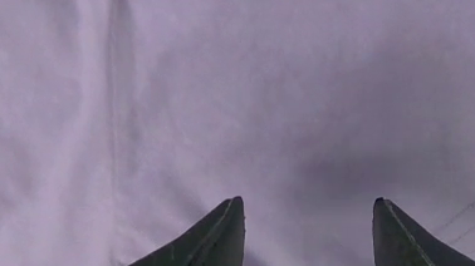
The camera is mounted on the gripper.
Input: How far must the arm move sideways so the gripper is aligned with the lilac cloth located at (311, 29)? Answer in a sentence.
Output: Measured left/right from the fingertips, the lilac cloth sits 0.1 cm to the right.
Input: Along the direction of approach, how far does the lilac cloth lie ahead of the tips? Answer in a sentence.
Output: The forward distance from the fingertips along the tool axis to the lilac cloth is 5.3 cm.
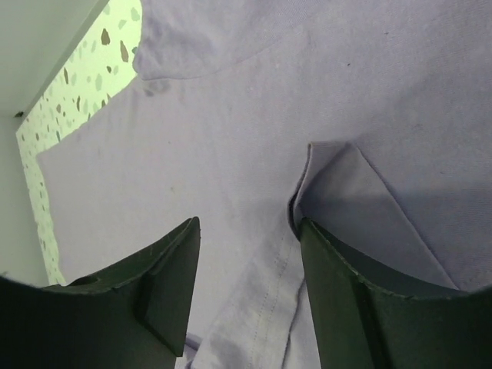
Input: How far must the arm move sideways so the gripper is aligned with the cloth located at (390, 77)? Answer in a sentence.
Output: Measured left/right from the fingertips, the cloth located at (390, 77) sits 5.7 cm to the right.
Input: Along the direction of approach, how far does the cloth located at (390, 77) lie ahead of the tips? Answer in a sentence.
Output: The forward distance from the fingertips along the tool axis to the cloth located at (390, 77) is 3.0 cm.
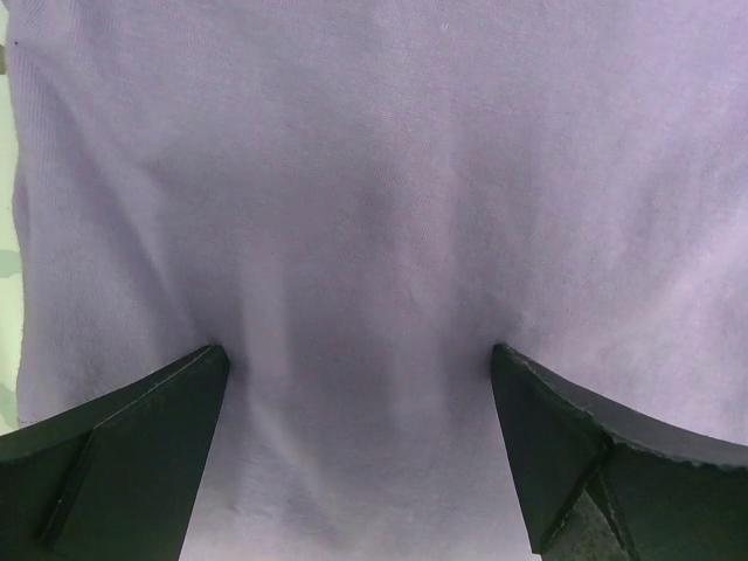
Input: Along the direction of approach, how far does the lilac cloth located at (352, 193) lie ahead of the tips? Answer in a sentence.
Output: The forward distance from the fingertips along the tool axis to the lilac cloth is 3.1 cm.
